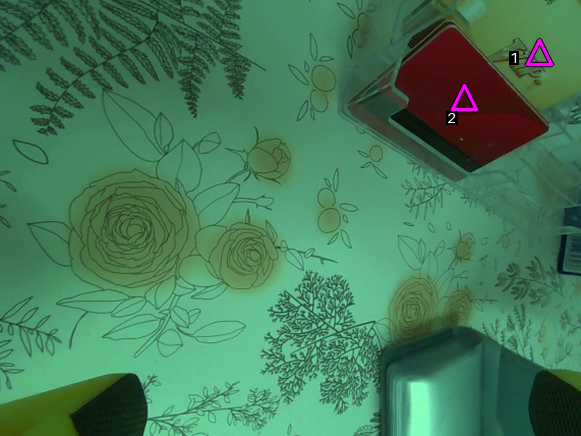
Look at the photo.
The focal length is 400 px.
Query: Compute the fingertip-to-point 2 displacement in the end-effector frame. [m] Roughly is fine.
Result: right: 0.06 m / up: 0.05 m / forward: 0.11 m
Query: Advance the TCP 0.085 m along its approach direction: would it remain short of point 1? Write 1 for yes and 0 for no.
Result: 1
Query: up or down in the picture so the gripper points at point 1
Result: up
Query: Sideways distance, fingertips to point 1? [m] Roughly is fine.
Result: right: 0.09 m
